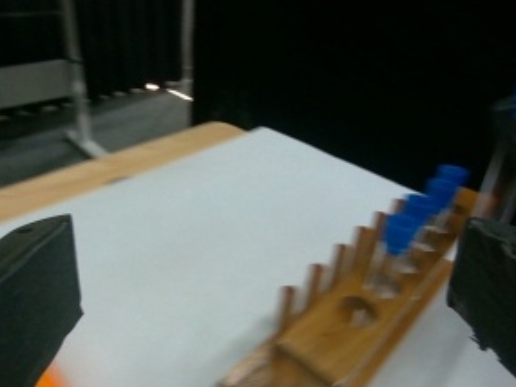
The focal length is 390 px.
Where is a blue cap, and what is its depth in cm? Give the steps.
Pixel: (401, 230)
Edges: (392, 254), (405, 215)
Apparent size = sqrt((405 - 392)**2 + (254 - 215)**2) = 41 px
Actual size ~ 2.3 cm
Depth = focal length * actual size / apparent size = 390 * 2.3 / 41 = 21.9 cm
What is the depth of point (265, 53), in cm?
131.6
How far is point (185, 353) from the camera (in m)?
0.279
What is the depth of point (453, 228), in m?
0.283
